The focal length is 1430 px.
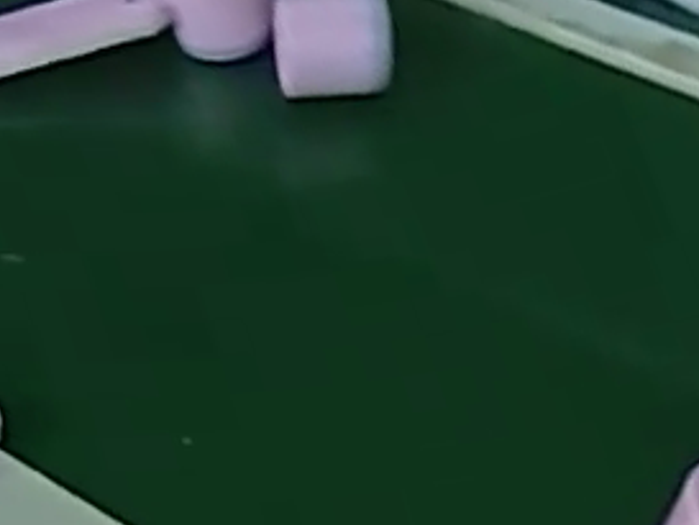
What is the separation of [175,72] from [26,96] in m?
0.077

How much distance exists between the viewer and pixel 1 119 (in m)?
0.746

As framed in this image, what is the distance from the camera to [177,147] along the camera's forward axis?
0.757m

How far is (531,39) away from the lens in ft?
2.614

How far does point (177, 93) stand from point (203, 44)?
29 mm

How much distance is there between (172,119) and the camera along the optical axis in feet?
2.474

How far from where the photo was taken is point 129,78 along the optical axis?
0.746m

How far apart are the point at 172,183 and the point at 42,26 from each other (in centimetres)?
10.7

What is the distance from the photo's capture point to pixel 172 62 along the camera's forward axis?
0.753 metres

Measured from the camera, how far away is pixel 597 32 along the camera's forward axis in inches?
31.49

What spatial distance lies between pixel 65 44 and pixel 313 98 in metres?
0.128

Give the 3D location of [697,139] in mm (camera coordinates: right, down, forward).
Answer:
(178, -62, 737)

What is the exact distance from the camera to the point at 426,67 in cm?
80.2

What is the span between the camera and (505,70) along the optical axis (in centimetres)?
76.0

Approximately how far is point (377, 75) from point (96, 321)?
0.235 m

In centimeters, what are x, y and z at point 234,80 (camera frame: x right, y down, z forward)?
(-6.1, -9.6, 76.1)

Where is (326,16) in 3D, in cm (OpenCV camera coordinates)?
(-1.2, -12.2, 72.2)

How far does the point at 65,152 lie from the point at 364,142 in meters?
0.159
